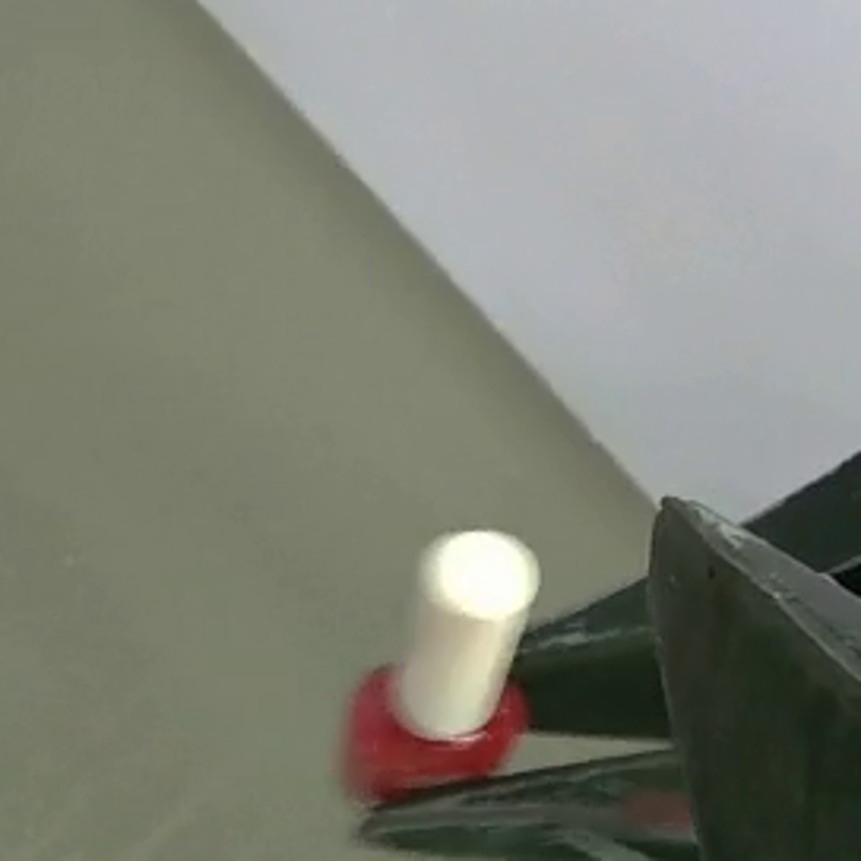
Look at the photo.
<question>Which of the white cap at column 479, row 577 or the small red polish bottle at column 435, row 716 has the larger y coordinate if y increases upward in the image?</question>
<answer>The white cap</answer>
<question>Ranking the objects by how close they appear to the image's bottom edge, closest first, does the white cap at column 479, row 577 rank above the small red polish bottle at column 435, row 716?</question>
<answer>No</answer>
